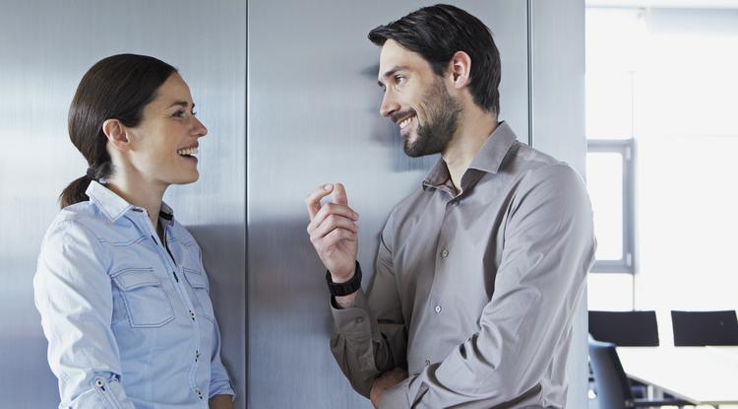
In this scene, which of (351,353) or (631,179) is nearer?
(351,353)

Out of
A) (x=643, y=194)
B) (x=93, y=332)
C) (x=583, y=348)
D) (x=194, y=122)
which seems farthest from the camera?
(x=643, y=194)

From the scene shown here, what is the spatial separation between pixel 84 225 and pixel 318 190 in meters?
0.51

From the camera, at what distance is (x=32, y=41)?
1.89 m

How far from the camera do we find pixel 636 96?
6070 mm

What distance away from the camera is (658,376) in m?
3.34

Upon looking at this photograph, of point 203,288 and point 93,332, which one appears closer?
point 93,332

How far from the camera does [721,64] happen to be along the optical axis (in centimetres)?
597

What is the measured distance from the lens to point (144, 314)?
1.44 metres

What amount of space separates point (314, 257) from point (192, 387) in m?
0.53

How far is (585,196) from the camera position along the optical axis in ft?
4.86

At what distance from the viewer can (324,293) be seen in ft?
6.30

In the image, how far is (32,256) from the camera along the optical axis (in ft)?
6.15

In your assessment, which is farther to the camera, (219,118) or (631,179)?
(631,179)

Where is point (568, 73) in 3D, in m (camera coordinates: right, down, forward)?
(0.57, -0.38, 1.96)

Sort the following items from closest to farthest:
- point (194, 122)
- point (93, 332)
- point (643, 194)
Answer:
point (93, 332)
point (194, 122)
point (643, 194)

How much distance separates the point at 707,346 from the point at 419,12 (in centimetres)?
352

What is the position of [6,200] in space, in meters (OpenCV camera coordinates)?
(-1.00, -0.01, 1.88)

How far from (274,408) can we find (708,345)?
3655mm

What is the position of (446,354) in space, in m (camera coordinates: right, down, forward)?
(0.18, 0.34, 1.57)

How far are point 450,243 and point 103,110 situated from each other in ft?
2.79

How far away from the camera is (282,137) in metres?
1.91

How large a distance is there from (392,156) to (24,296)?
3.56 ft
